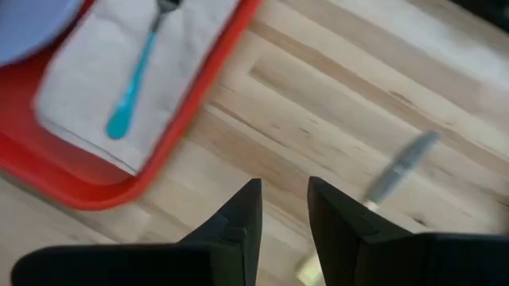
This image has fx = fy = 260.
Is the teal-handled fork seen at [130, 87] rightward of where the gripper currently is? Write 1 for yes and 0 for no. 0
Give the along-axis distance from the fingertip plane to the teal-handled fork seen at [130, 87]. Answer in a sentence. Along where the gripper points, the separation between its tips and the teal-handled fork seen at [130, 87] is 170 mm.
